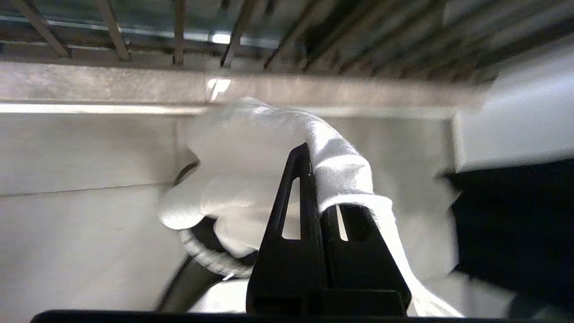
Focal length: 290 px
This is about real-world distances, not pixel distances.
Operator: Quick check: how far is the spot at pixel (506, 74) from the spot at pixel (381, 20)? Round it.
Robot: 75 centimeters
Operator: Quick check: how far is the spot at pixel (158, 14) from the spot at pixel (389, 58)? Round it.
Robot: 65 centimeters
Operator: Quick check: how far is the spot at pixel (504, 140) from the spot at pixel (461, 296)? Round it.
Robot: 92 centimeters
